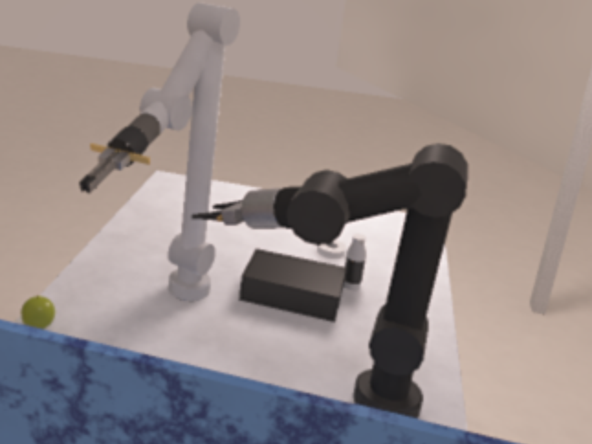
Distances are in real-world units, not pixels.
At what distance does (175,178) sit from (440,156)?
1175 millimetres

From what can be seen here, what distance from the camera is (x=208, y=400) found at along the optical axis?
37.42 inches

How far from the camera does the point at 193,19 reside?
1.313 meters

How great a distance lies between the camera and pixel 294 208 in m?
1.082

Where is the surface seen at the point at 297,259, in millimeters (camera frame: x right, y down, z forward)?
(1, 84, 1640)

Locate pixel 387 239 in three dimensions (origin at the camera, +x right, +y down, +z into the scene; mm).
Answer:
(236, 43, 1943)

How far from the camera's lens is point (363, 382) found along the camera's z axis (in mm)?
1319

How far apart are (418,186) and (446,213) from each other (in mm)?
58

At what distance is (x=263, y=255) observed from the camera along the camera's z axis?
64.27 inches

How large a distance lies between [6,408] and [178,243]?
0.570m

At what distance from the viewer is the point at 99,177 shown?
115.9 centimetres

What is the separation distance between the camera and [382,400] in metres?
1.282

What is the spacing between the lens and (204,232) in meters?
1.497

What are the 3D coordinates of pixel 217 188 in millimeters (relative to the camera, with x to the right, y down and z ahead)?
(-236, -100, 2109)

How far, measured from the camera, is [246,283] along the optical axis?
154.4 centimetres

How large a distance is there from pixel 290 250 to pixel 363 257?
23.3 centimetres
